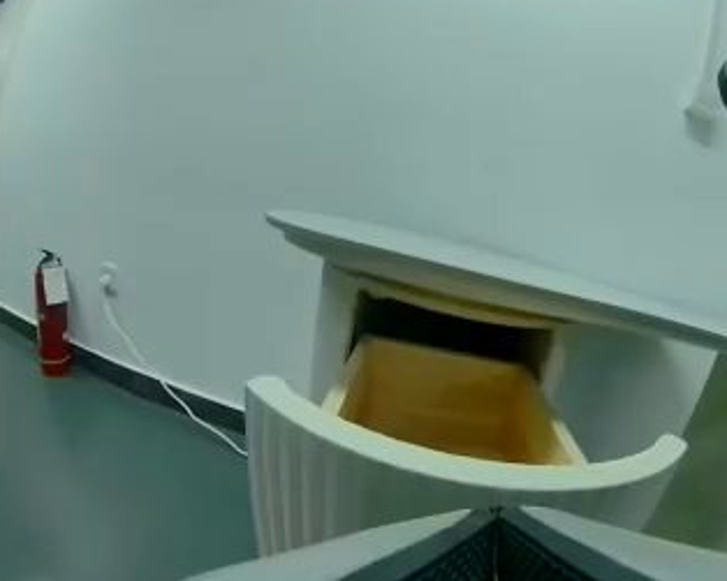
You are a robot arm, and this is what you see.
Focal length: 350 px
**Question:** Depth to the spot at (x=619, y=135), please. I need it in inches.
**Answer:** The spot at (x=619, y=135) lies at roughly 27 in from the camera.

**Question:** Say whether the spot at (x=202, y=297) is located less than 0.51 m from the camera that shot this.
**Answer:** nope

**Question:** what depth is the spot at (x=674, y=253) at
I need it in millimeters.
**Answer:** The spot at (x=674, y=253) has a depth from the camera of 669 mm.

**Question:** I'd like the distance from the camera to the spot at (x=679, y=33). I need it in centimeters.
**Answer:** The spot at (x=679, y=33) has a depth from the camera of 59 cm.

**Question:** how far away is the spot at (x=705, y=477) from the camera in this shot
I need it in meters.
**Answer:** The spot at (x=705, y=477) appears at a camera distance of 0.41 m.

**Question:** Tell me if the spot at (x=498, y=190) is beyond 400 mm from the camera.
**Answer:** yep

